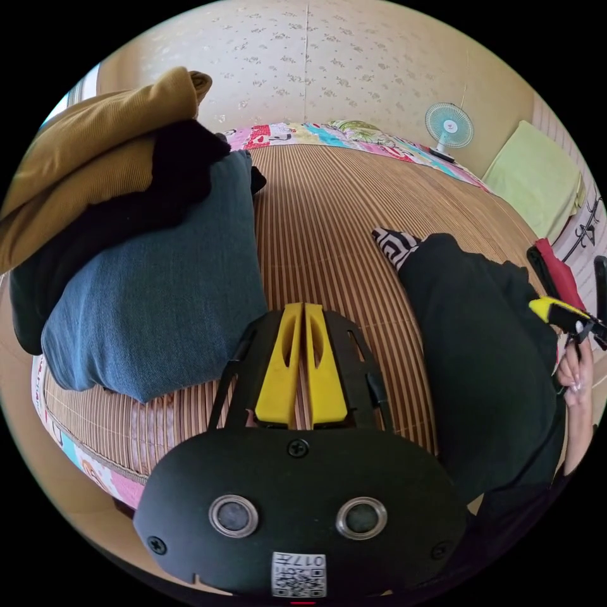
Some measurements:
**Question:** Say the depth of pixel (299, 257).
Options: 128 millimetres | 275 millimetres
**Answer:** 275 millimetres

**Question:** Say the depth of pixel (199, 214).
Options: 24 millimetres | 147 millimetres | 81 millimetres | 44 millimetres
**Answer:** 147 millimetres

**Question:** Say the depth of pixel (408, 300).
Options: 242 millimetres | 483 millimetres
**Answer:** 242 millimetres

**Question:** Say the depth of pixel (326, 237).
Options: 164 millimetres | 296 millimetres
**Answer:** 296 millimetres

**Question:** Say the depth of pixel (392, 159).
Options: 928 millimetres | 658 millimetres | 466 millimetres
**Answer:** 658 millimetres

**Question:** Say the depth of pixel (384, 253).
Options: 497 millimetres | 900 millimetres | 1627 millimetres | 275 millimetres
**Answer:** 275 millimetres

